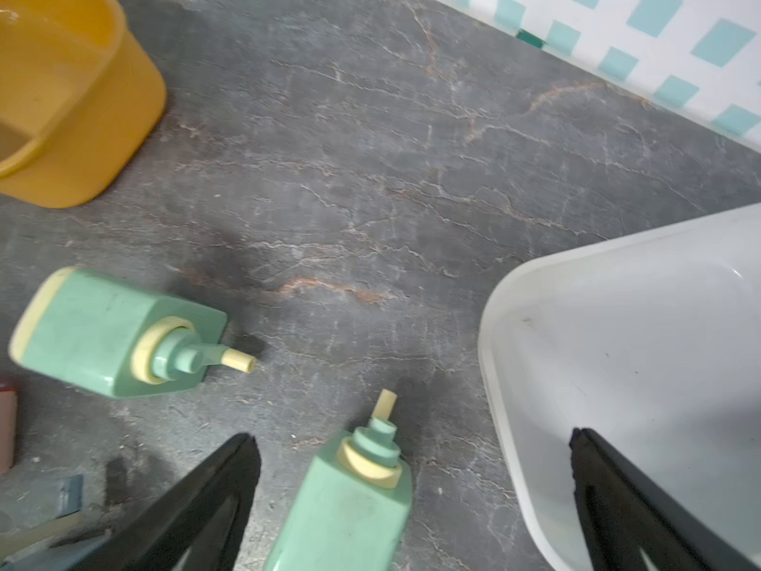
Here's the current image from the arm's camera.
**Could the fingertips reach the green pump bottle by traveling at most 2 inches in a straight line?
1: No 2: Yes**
1

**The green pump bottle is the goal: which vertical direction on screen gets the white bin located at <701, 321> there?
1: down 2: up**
1

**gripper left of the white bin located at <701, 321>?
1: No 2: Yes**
2

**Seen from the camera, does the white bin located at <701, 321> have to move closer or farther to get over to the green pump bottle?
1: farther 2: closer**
2

